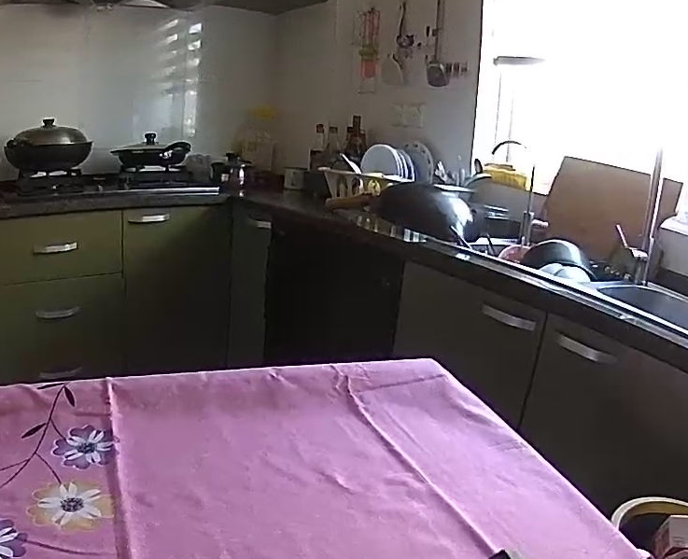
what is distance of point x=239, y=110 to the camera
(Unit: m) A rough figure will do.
2.5 m.
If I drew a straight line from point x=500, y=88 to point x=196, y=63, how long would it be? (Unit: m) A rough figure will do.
1.3 m.
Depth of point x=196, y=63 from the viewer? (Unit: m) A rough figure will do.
2.4 m.
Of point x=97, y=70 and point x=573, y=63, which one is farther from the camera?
Point x=97, y=70.
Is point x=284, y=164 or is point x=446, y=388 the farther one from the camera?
Point x=284, y=164.
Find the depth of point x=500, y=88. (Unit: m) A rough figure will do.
1.8 m.
